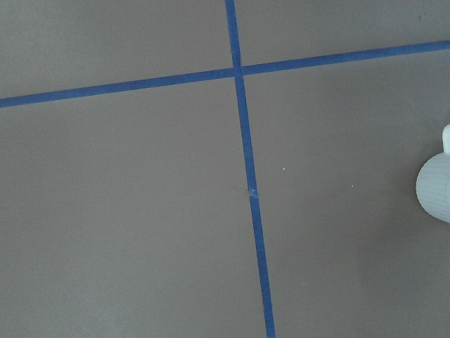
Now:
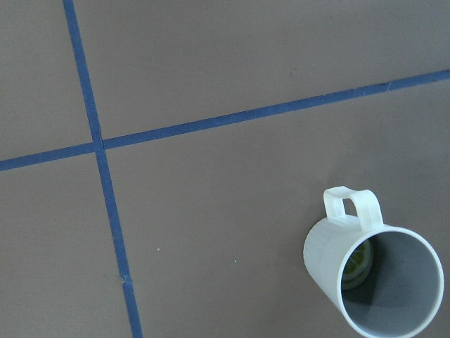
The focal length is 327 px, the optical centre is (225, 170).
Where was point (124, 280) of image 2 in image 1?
[252, 193]
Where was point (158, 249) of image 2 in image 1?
[283, 169]
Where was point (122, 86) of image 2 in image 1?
[263, 18]
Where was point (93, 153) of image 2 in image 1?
[233, 78]
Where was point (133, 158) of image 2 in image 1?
[268, 85]
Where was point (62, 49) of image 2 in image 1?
out of view
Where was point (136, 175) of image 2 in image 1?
[269, 101]
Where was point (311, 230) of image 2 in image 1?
[425, 164]
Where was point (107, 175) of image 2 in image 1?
[243, 99]
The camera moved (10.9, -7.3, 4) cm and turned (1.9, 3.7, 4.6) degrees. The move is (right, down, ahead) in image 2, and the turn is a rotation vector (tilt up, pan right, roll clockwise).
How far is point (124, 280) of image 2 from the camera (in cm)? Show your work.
Match in image 1: (252, 193)
Lens distortion: small
Corrected for the turn = (252, 193) rotated by (-1.9, -3.7, -4.6) degrees = (233, 202)
Shift in x = 233 − 124 = 109 px
Pixels from centre = 233 − 225 = 8 px
Depth = (focal length × move right − pixels from centre × move ahead) / shift = (327 × 10.9 − 8 × 4) / 109 = (3564.3 − 32) / 109 = 3532.3 / 109 = 32.4 cm
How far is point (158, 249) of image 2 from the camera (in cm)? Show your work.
Match in image 1: (283, 169)
Lens distortion: small
Corrected for the turn = (283, 169) rotated by (-1.9, -3.7, -4.6) degrees = (262, 176)
Shift in x = 262 − 158 = 104 px
Pixels from centre = 262 − 225 = 37 px
Depth = (focal length × move right − pixels from centre × move ahead) / shift = (327 × 10.9 − 37 × 4) / 104 = (3564.3 − 148) / 104 = 3416.3 / 104 = 32.8 cm
